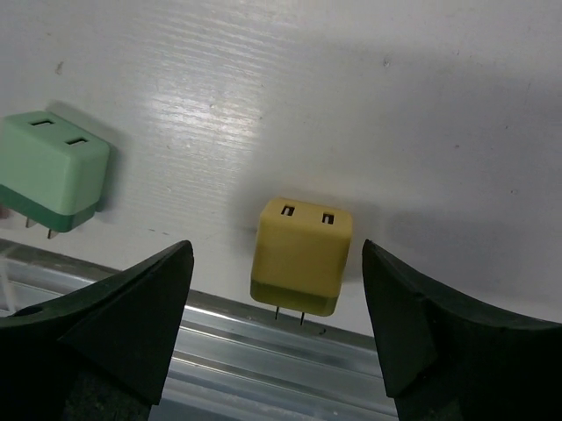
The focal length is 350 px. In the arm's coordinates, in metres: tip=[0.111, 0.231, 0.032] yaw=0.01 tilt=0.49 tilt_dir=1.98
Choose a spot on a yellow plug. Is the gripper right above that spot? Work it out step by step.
Yellow plug: pixel (303, 241)
Spot straight below the gripper: (275, 251)
Offset right in the picture ≈ 0.012 m
Offset up in the picture ≈ 0.006 m
Picture right, in the arm's axes = (cos(yaw), sin(yaw)) = (cos(0.01), sin(0.01)) = (1.000, 0.010)
Picture up, in the arm's axes = (-sin(yaw), cos(yaw)) = (-0.010, 1.000)
Move = offset right × picture right + offset up × picture up = 0.012 × (1.000, 0.010) + 0.006 × (-0.010, 1.000) = (0.012, 0.006) m
New position = tip + move = (0.111, 0.231) + (0.012, 0.006) = (0.123, 0.237) m
Length of the move = √(0.012² + 0.006²) = 0.013 m
Lined up (within 0.02 m)? 0.013 < 0.02, so yes
